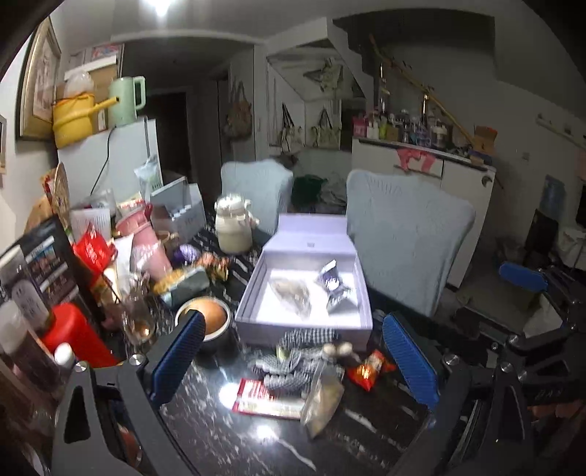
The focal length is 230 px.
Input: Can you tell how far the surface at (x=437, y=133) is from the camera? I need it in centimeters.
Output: About 128.0 cm
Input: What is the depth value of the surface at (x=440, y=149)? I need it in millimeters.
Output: About 1314 mm
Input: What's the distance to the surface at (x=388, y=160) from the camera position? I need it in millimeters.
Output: About 1506 mm
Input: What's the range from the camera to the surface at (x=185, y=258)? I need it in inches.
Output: About 22.1 in
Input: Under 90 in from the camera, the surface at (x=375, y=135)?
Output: Yes
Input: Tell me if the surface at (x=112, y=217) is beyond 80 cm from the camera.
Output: No
